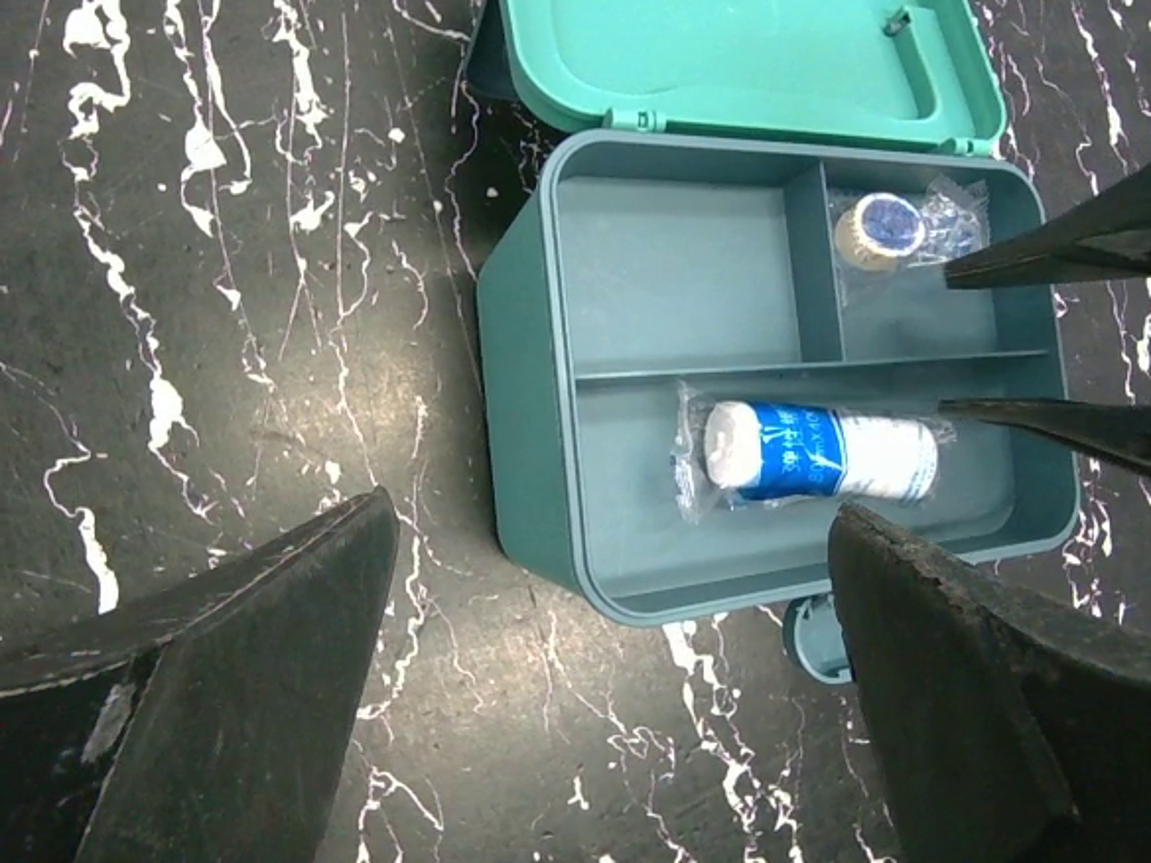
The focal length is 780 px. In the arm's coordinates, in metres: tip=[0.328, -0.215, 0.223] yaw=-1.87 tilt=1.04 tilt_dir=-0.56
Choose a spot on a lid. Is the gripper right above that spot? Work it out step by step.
Lid: pixel (781, 38)
Going straight down, the gripper lands at: (427, 508)
Gap right in the image ≈ 0.127 m
Gap up in the image ≈ 0.200 m
Image right, in the arm's axes = (cos(yaw), sin(yaw)) = (cos(-1.87), sin(-1.87)) = (-0.295, -0.956)
Image up, in the arm's axes = (-sin(yaw), cos(yaw)) = (0.956, -0.295)
Move = gap right × image right + gap up × image up = 0.127 × (-0.295, -0.956) + 0.200 × (0.956, -0.295) = (0.154, -0.180) m
Goal = tip + move = (0.328, -0.215) + (0.154, -0.180) = (0.482, -0.395) m
Distance to move = √(0.154² + (-0.180)²) = 0.237 m
Lined up (within 0.02 m)? 0.237 ≥ 0.02, so no
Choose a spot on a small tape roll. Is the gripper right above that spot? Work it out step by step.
Small tape roll: pixel (878, 233)
Going straight down, the gripper lands at: (427, 508)
Gap right in the image ≈ 0.143 m
Gap up in the image ≈ 0.105 m
Image right, in the arm's axes = (cos(yaw), sin(yaw)) = (cos(-1.87), sin(-1.87)) = (-0.295, -0.956)
Image up, in the arm's axes = (-sin(yaw), cos(yaw)) = (0.956, -0.295)
Move = gap right × image right + gap up × image up = 0.143 × (-0.295, -0.956) + 0.105 × (0.956, -0.295) = (0.058, -0.168) m
Goal = tip + move = (0.328, -0.215) + (0.058, -0.168) = (0.386, -0.383) m
Distance to move = √(0.058² + (-0.168)²) = 0.178 m
Lined up (within 0.02 m)? 0.178 ≥ 0.02, so no
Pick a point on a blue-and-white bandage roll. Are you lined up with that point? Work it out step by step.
Blue-and-white bandage roll: pixel (769, 452)
Going straight down, the gripper lands at: (427, 508)
Gap right in the image ≈ 0.088 m
Gap up in the image ≈ 0.020 m
Image right, in the arm's axes = (cos(yaw), sin(yaw)) = (cos(-1.87), sin(-1.87)) = (-0.295, -0.956)
Image up, in the arm's axes = (-sin(yaw), cos(yaw)) = (0.956, -0.295)
Move = gap right × image right + gap up × image up = 0.088 × (-0.295, -0.956) + 0.020 × (0.956, -0.295) = (-0.007, -0.090) m
Goal = tip + move = (0.328, -0.215) + (-0.007, -0.090) = (0.321, -0.305) m
Distance to move = √((-0.007)² + (-0.090)²) = 0.090 m
Lined up (within 0.02 m)? 0.090 ≥ 0.02, so no
